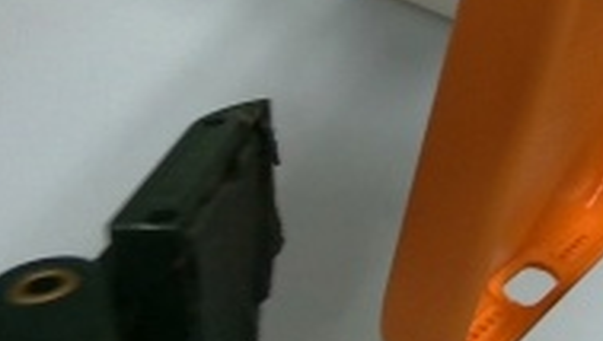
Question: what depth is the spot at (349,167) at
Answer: 0.252 meters

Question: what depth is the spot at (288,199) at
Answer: 0.243 meters

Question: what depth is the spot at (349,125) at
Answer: 0.264 meters

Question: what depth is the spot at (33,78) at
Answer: 0.273 meters

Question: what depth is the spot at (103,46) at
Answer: 0.284 meters

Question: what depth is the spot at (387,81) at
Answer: 0.278 meters

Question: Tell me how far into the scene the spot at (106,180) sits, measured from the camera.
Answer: 0.246 meters

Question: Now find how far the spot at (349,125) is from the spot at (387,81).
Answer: 0.029 meters

